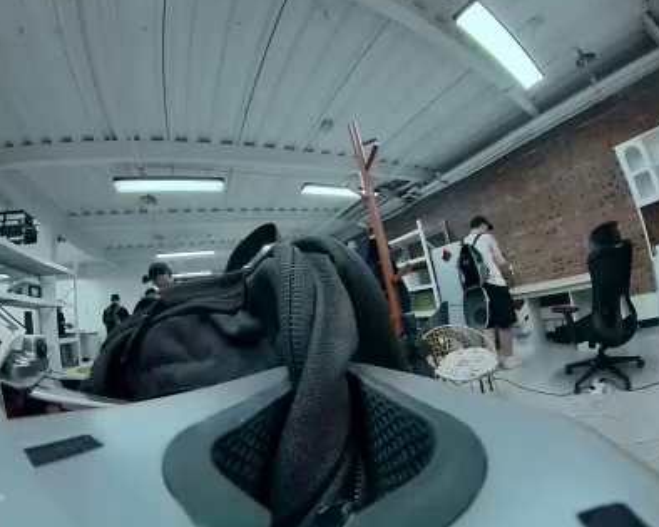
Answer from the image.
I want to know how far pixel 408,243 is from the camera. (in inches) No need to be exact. around 179 in
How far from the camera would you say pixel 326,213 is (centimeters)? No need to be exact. around 515 cm
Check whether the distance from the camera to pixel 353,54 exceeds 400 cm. no
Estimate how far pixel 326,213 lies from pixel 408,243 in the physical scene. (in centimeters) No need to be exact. around 177 cm
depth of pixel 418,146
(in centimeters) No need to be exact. around 316 cm
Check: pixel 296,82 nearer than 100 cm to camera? no
